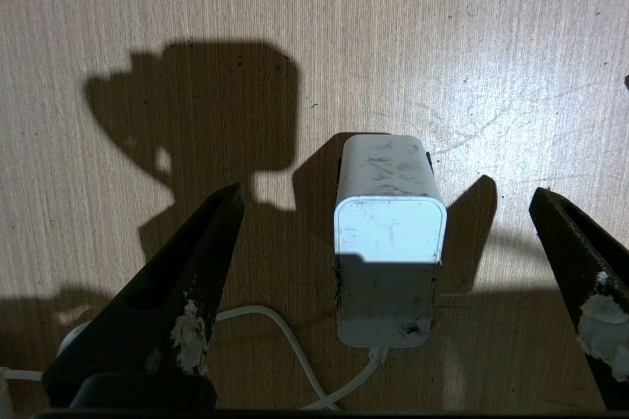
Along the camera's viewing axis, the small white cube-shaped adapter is 0.095 meters out.
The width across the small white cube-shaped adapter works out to 0.027 meters.
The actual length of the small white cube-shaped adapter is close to 0.064 meters.
